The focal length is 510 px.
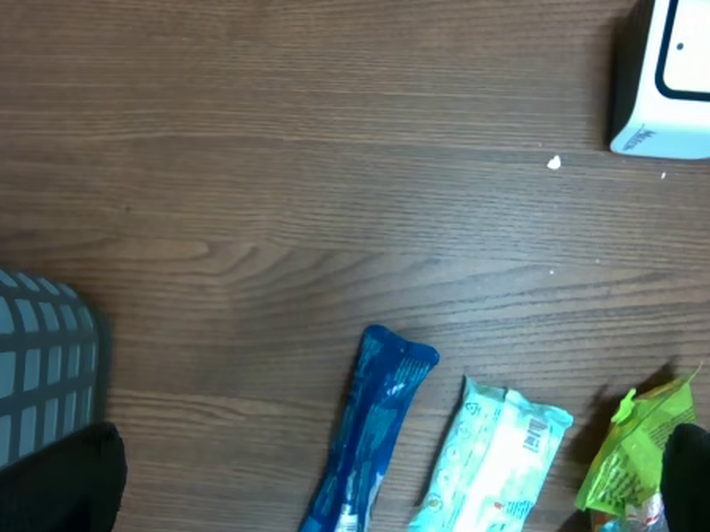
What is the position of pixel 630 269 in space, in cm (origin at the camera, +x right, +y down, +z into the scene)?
(22.3, 0.3, 39.8)

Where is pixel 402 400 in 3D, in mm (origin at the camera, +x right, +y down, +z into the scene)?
(35, 99, 374)

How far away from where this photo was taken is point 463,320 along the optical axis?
40.6cm

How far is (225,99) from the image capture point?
0.436m

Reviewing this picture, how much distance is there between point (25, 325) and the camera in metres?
0.299

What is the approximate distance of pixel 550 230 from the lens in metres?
0.406

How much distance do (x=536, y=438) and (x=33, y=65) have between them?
510 millimetres

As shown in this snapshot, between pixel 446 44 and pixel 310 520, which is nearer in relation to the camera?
pixel 310 520

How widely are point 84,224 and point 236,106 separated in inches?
6.30

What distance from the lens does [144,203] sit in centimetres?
43.4

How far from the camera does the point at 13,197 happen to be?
0.443m

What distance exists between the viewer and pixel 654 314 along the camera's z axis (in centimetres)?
39.4

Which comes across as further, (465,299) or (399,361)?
(465,299)

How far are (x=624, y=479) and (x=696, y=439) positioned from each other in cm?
31.2

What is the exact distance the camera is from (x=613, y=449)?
341 millimetres

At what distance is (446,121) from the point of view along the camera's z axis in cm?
42.0

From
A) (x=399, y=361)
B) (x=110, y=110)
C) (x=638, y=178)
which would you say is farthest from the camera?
(x=110, y=110)

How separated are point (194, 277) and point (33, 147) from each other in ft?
0.584

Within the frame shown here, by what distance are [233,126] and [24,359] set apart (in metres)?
0.234

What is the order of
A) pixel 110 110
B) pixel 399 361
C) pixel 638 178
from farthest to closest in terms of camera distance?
pixel 110 110 > pixel 638 178 > pixel 399 361

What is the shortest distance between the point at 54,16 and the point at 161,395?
0.336m

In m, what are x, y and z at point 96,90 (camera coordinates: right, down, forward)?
(-0.217, -0.148, 0.445)
